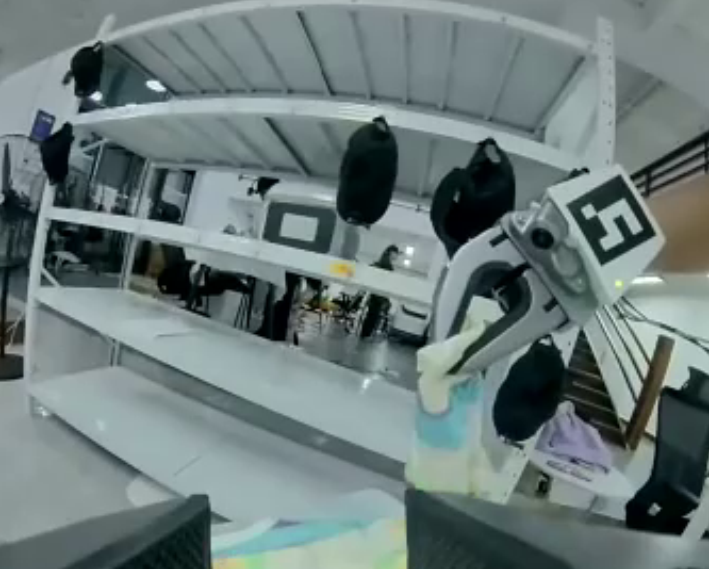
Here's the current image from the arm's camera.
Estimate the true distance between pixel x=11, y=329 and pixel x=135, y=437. Somewhere around 1.748 m.
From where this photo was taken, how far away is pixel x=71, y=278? 3.349 m.
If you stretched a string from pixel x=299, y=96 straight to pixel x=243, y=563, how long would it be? That's roughly 1.778 m.
